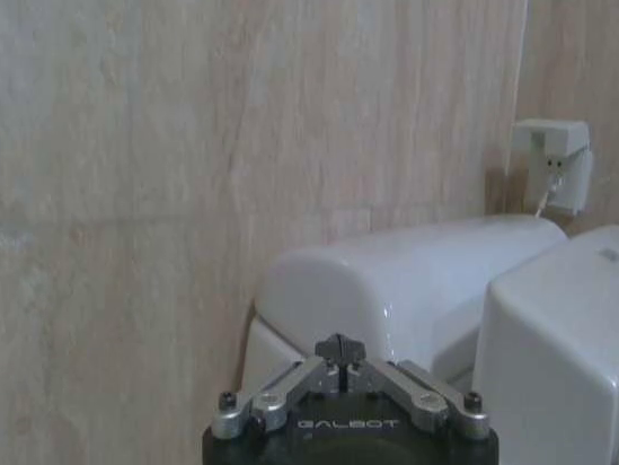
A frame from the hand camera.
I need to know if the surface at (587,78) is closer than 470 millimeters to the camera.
no
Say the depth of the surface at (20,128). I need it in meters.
I'd estimate 0.224 meters.
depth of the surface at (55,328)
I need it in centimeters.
I'd estimate 24.7 centimeters.
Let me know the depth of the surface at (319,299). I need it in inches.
It's 10.5 inches away.
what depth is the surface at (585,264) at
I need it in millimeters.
Close to 265 millimeters.
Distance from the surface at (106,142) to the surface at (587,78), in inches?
Around 31.5 inches.
